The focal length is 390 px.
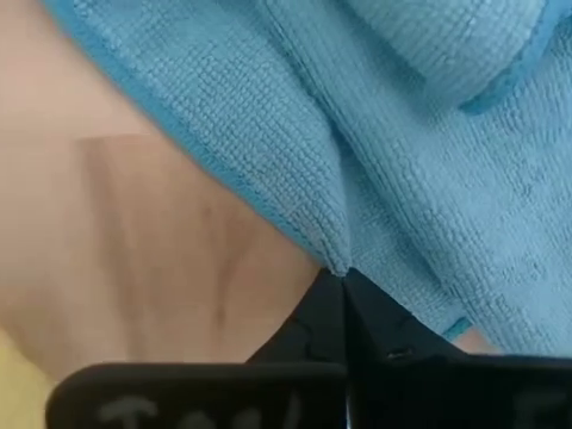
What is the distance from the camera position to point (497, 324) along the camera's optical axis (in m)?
0.117

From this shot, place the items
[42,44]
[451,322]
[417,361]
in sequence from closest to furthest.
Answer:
1. [417,361]
2. [42,44]
3. [451,322]

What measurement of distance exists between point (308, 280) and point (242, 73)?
5.9 cm

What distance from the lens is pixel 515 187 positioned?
0.394ft

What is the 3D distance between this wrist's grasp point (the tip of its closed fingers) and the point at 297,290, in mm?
11

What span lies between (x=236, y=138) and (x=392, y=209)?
4.8 centimetres

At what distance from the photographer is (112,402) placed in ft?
0.117

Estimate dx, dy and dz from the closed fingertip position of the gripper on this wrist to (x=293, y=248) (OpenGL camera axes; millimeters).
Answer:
(-11, 9, 0)

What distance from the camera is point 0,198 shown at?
0.091 metres

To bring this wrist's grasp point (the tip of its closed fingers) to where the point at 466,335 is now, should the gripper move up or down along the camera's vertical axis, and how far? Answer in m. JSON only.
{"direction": "down", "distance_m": 0.020}

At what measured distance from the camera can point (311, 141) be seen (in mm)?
103

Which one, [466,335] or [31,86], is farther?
[466,335]

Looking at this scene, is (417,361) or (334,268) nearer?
(417,361)

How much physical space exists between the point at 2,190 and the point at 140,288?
0.039m

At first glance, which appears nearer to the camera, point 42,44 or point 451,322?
point 42,44

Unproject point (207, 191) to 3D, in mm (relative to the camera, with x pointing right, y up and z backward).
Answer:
(-20, 6, -102)

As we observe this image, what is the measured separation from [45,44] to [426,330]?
4.09 inches

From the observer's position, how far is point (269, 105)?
0.101 metres

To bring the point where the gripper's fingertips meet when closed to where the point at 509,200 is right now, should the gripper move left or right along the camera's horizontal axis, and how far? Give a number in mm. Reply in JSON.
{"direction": "right", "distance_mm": 57}

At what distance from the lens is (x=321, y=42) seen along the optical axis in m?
0.102

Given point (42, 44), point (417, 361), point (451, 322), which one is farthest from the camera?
point (451, 322)

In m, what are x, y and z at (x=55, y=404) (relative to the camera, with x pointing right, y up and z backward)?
(-0.021, -0.018, -0.036)

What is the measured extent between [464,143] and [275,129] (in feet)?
0.190

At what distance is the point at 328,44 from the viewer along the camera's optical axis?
103mm

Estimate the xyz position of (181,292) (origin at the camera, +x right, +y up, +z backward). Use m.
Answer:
(-0.028, -0.021, -0.103)

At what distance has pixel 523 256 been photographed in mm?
119

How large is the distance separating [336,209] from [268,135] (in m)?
0.027
